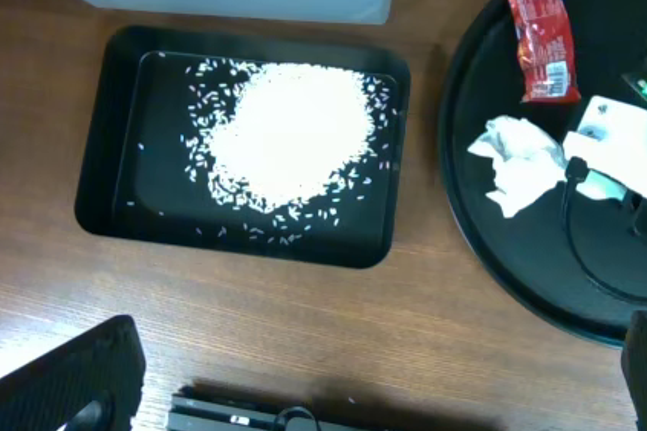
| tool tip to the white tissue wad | 13.9 inches. |
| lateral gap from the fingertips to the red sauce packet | Right 5.5 inches. |
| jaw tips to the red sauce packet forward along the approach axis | 14.2 inches. |
